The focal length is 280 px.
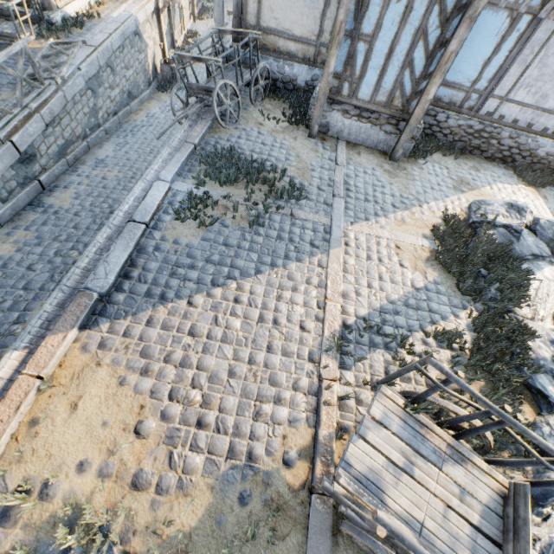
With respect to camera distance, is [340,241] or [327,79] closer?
[340,241]

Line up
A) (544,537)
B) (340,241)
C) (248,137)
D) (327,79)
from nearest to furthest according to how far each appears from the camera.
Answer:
(544,537), (340,241), (327,79), (248,137)

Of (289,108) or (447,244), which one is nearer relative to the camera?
(447,244)

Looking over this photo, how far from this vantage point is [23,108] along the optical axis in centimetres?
701

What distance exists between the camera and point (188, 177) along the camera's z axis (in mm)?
6676

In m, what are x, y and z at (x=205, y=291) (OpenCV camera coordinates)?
(-1.28, 0.26, 4.98)

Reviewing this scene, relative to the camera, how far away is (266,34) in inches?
350

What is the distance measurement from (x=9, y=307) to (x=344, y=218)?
6.97 meters

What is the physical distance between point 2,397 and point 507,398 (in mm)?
7339

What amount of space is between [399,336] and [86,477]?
5007 millimetres

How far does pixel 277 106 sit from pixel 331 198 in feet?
15.5

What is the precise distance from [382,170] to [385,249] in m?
3.21

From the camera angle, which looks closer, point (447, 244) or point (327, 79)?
point (447, 244)

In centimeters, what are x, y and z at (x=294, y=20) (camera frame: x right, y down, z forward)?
(55, -789, 852)

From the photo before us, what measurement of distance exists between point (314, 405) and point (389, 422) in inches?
45.6

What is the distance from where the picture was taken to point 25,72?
8.32 m

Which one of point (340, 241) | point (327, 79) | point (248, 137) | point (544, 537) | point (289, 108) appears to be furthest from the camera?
point (289, 108)

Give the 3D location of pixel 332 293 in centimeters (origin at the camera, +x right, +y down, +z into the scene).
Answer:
(107, 31, 530)

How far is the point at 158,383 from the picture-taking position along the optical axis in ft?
13.1

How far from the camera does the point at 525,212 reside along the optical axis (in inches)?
269

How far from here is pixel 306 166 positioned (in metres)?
7.68

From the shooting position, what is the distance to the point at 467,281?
19.0 feet

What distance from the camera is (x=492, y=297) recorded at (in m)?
5.80
